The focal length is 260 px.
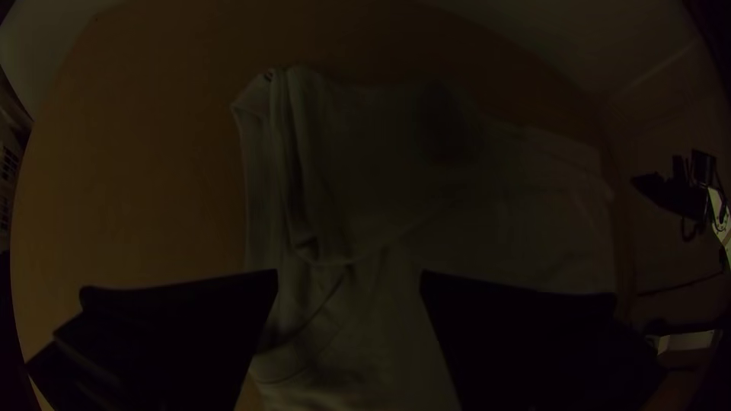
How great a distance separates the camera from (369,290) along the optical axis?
17.7cm

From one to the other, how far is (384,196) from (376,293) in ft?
0.23

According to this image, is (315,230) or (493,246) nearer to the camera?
(315,230)

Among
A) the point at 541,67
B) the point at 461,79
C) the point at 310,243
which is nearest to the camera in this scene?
the point at 310,243

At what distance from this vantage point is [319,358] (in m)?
0.16

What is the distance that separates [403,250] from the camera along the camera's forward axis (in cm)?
19.1

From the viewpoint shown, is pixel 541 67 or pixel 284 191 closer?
pixel 284 191

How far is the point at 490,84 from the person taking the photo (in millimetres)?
320

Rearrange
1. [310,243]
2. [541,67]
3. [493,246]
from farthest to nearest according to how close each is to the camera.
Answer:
[541,67], [493,246], [310,243]

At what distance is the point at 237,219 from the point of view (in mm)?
175

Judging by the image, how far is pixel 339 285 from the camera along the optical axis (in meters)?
0.17

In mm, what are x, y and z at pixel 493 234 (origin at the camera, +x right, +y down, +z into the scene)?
(135, 24, 220)

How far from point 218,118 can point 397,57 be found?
8.42 inches

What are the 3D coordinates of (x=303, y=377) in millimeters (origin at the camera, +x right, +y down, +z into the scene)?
(-31, 114, 148)

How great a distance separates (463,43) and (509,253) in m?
0.34

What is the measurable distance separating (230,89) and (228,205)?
0.368 ft

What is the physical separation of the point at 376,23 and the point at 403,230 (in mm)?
283

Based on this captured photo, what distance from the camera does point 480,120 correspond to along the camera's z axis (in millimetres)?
273

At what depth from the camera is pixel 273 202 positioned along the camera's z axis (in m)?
0.18

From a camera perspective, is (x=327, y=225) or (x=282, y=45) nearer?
(x=327, y=225)

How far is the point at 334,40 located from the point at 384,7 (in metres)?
0.15

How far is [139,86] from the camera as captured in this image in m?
0.18

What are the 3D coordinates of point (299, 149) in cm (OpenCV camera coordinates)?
(-3.7, -4.4, 19.1)
